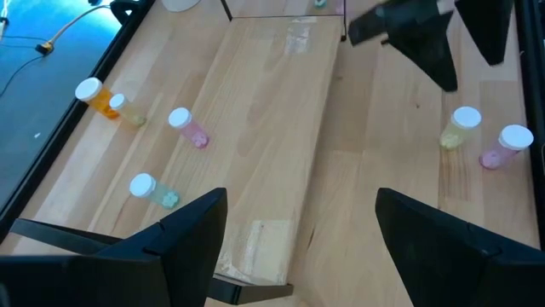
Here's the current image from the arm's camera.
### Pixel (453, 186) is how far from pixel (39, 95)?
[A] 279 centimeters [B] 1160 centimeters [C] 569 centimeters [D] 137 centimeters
[A]

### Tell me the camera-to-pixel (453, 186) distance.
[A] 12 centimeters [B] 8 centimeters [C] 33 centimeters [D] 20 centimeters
[C]

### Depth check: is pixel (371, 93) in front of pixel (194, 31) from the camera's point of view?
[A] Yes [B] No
[A]

